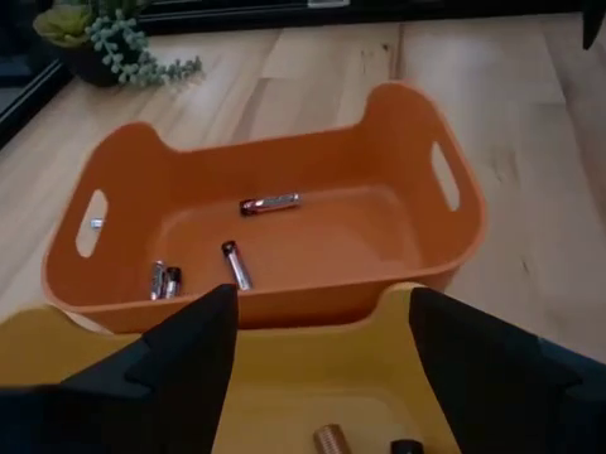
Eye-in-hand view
Tell me the distance from the camera to the orange tray at (321,240). Answer in a sentence. I'd say 10.8 inches.
The spot at (537,295) — depth? Tell me briefly. Maybe 9.2 inches.
Give the depth of the spot at (527,400) relative to the camera. Tell me briefly. Looks like 2.5 inches.
